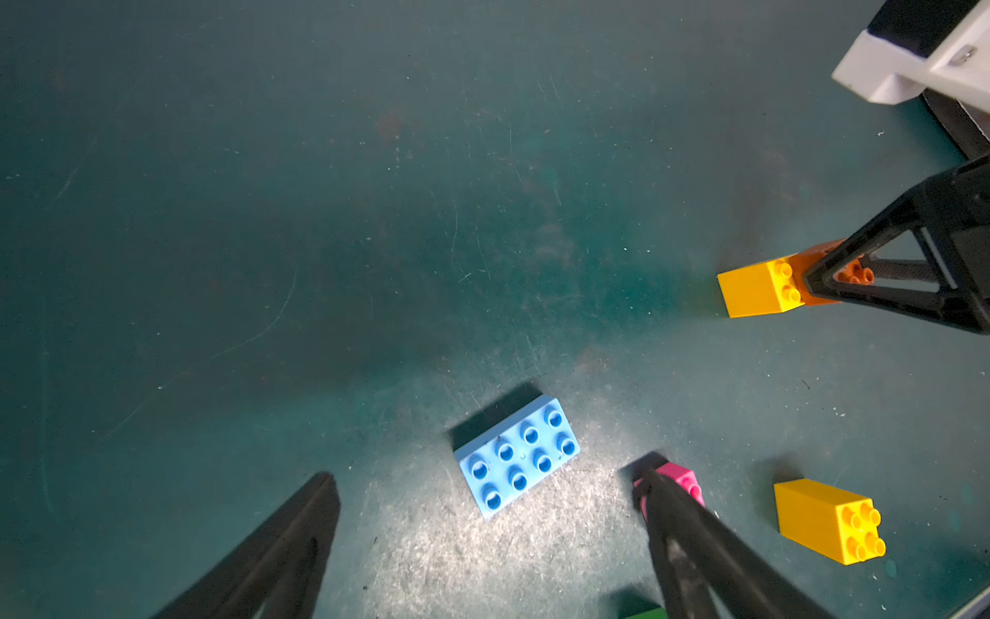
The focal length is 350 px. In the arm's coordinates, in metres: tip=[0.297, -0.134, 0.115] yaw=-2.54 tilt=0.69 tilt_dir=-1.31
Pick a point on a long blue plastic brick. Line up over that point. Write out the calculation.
Long blue plastic brick: pixel (507, 460)
Spot straight below the gripper: (443, 431)
Gap right in the image: about 0.030 m
Gap up in the image: about -0.011 m
Image right, in the arm's axes = (cos(yaw), sin(yaw)) = (cos(-2.54), sin(-2.54)) = (-0.824, -0.566)
Image up, in the arm's axes = (-sin(yaw), cos(yaw)) = (0.566, -0.824)
Move = gap right * image right + gap up * image up = 0.030 * (-0.824, -0.566) + (-0.011) * (0.566, -0.824) = (-0.031, -0.008) m
Goal = tip + move = (0.297, -0.134) + (-0.031, -0.008) = (0.266, -0.142) m
Distance to move = sqrt((-0.031)^2 + (-0.008)^2) = 0.032 m
Lined up already (within 0.02 m)? 0.032 >= 0.02, so no
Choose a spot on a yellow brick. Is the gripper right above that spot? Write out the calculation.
Yellow brick: pixel (830, 519)
Spot straight below the gripper: (443, 431)
Gap right in the image: about 0.234 m
Gap up in the image: about -0.055 m
Image right, in the arm's axes = (cos(yaw), sin(yaw)) = (cos(-2.54), sin(-2.54)) = (-0.824, -0.566)
Image up, in the arm's axes = (-sin(yaw), cos(yaw)) = (0.566, -0.824)
Move = gap right * image right + gap up * image up = 0.234 * (-0.824, -0.566) + (-0.055) * (0.566, -0.824) = (-0.224, -0.087) m
Goal = tip + move = (0.297, -0.134) + (-0.224, -0.087) = (0.073, -0.221) m
Distance to move = sqrt((-0.224)^2 + (-0.087)^2) = 0.240 m
Lined up (within 0.02 m)? 0.240 >= 0.02, so no
